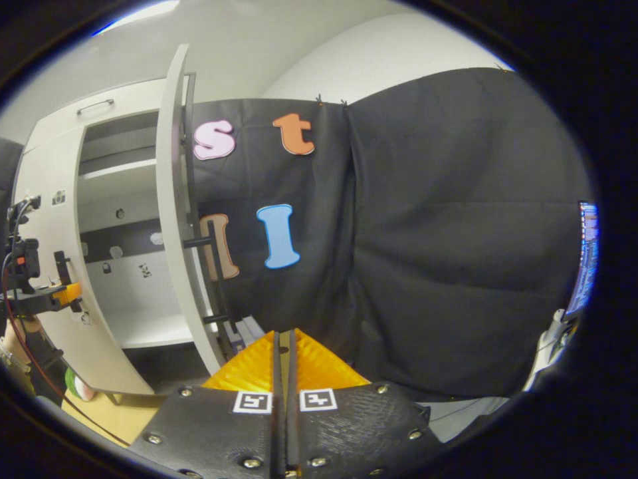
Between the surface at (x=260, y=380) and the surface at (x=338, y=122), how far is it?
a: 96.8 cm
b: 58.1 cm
a: 96.8 cm
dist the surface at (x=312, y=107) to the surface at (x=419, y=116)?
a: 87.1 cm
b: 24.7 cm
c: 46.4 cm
c: 46.4 cm
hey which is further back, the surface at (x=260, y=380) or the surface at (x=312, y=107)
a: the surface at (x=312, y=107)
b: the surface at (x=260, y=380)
a: the surface at (x=312, y=107)
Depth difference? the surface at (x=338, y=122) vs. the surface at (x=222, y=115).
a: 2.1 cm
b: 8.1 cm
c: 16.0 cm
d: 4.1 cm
c: 16.0 cm
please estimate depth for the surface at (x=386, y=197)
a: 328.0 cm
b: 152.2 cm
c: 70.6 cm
c: 70.6 cm
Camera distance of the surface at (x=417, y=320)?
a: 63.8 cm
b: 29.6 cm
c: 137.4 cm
a: 63.8 cm
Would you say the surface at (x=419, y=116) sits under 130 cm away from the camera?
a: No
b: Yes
b: Yes
